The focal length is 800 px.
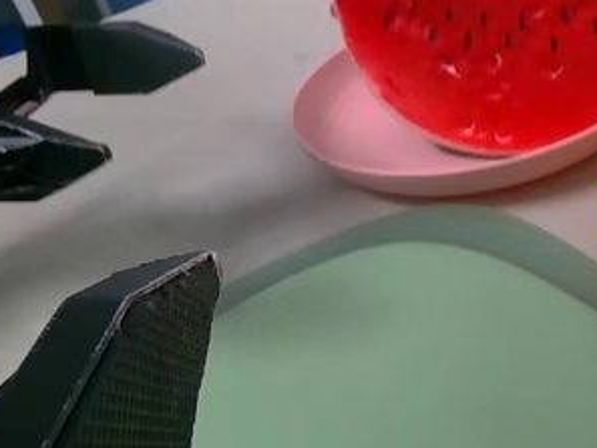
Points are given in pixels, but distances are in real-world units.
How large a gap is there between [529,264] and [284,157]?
16.9cm

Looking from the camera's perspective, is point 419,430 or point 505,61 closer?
point 419,430

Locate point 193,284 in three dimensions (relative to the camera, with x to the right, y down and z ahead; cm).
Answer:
(-1.2, 0.7, 9.7)

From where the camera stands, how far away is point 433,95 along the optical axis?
13.57 inches

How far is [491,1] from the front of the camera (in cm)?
32.2

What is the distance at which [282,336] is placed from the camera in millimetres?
301

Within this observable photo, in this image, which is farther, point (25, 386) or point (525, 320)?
point (525, 320)

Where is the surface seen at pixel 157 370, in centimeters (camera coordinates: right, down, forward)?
(-1.4, 1.5, 8.2)

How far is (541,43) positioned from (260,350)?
0.550ft

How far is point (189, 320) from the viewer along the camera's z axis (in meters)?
0.094

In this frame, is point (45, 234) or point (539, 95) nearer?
point (539, 95)

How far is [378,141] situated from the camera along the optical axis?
0.389m

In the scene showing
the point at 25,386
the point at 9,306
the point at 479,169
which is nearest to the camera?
the point at 25,386

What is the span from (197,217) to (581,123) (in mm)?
187

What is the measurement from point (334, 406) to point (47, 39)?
0.624 feet

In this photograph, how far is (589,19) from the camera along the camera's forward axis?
0.307 metres

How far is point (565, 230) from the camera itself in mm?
293

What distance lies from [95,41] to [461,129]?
0.155 meters

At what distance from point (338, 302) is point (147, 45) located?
0.408 ft

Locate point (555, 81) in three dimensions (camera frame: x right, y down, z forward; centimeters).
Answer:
(10.7, -6.0, 31.9)

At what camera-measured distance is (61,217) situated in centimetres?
44.4

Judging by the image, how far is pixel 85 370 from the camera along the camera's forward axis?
0.226 feet

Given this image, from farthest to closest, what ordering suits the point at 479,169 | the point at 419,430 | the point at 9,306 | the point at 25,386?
the point at 9,306 > the point at 479,169 > the point at 419,430 > the point at 25,386
